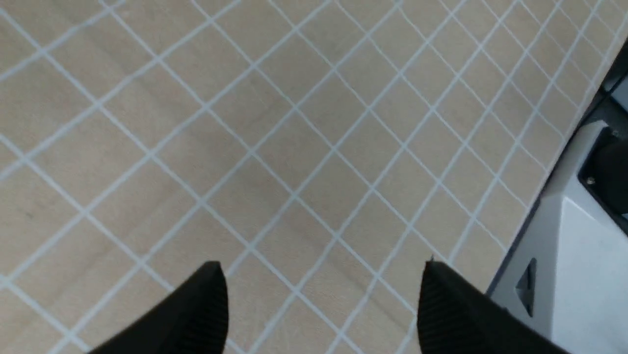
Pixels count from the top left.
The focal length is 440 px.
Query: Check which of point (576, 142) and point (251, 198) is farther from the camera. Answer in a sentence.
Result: The more distant is point (576, 142).
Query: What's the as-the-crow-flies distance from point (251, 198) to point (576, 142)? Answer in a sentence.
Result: My estimate is 13.1 inches.
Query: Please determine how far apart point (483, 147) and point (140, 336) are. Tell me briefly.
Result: Straight line: 13.4 inches.
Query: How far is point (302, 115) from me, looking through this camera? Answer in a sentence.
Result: The depth is 12.1 inches.
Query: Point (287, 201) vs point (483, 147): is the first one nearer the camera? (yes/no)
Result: Yes.
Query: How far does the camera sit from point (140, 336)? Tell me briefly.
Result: Depth: 3.1 inches.
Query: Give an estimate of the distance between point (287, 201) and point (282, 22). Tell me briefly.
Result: Approximately 5.2 inches.
